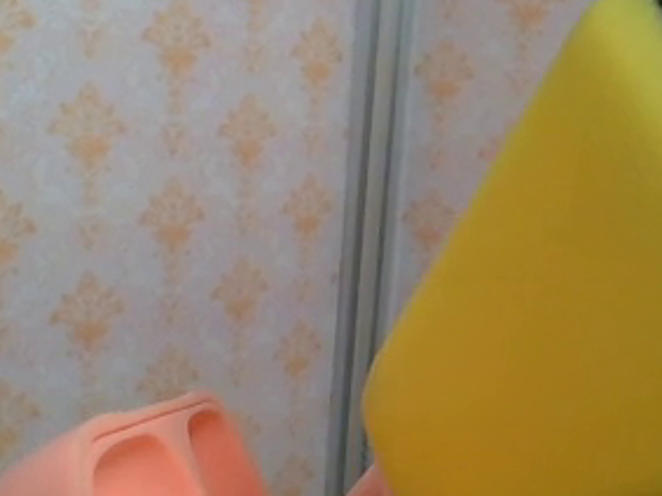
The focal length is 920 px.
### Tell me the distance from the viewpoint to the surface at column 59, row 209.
24 inches

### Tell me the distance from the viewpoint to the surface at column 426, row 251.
31 inches

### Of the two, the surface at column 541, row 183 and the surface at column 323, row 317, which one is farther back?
the surface at column 323, row 317

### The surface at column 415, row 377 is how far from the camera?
3 inches

